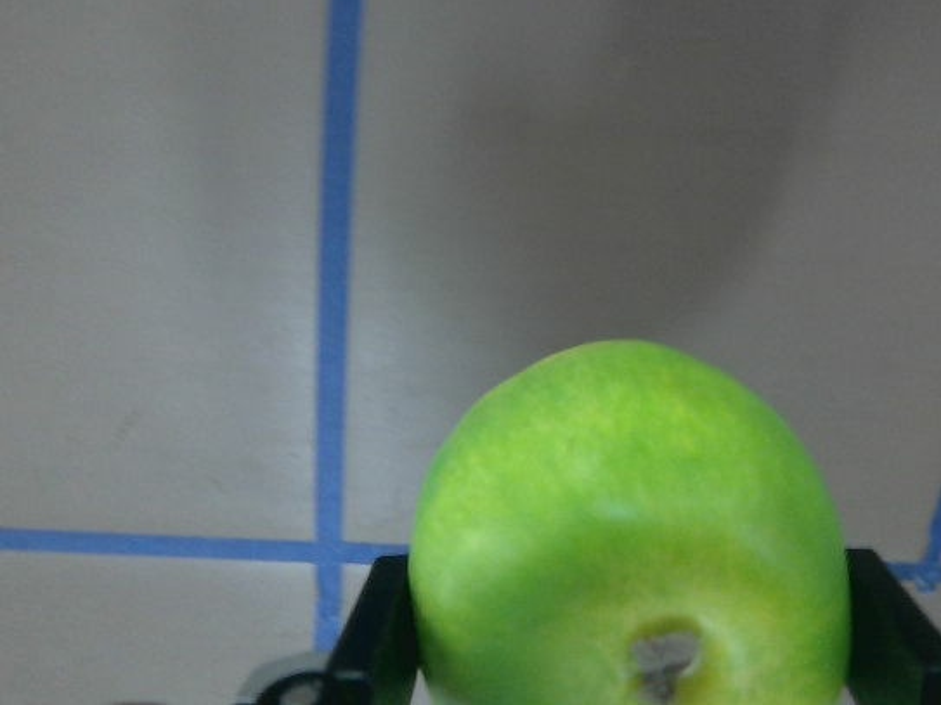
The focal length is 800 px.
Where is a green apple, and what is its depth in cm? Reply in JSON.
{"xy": [629, 539], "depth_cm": 12.3}
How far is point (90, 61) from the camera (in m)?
0.233
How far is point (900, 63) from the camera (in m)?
0.254
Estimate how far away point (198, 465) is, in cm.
28.7
